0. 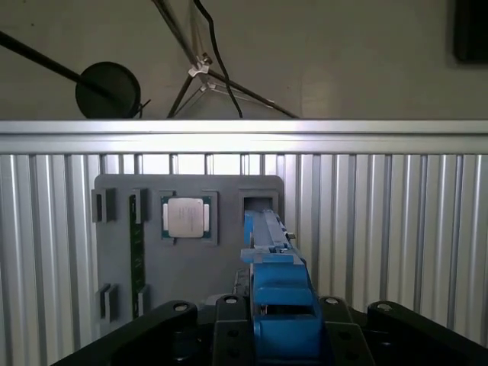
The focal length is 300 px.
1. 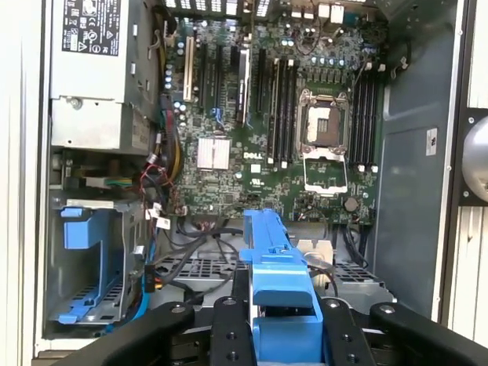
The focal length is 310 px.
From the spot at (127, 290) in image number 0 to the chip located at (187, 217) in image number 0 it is 11 cm.
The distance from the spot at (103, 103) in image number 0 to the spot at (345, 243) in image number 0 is 102 cm.
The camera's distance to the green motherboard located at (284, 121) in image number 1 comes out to 46 cm.
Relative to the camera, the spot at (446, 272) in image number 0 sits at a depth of 34 cm.
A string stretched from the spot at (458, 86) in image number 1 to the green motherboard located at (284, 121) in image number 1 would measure 21 cm.
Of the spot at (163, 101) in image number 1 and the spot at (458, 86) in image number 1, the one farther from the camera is the spot at (163, 101) in image number 1.
